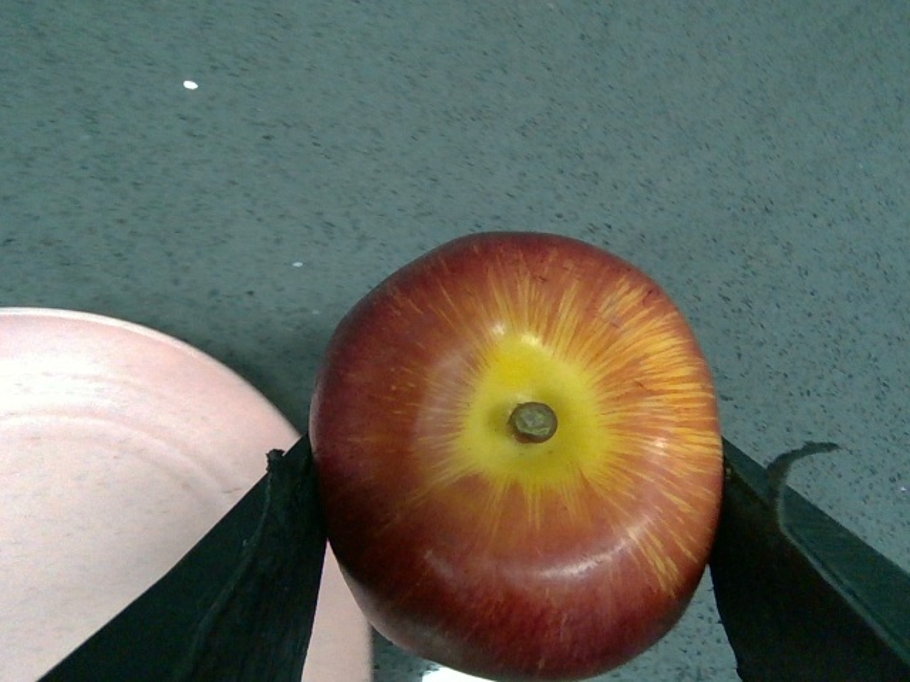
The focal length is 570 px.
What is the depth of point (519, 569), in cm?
7.6
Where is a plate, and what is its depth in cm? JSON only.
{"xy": [134, 439], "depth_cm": 19.3}
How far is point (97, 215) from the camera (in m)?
0.23
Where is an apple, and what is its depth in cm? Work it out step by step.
Position in the image: (516, 432)
Edge pixels: (316, 460), (722, 451)
Size in the image = √((722 − 316)² + (460 − 451)²) = 406 px
Physical size ≈ 6.1 cm
Depth = focal length × physical size ÷ size in the image = 570 × 6.1 ÷ 406 = 8.6 cm
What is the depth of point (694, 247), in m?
0.27
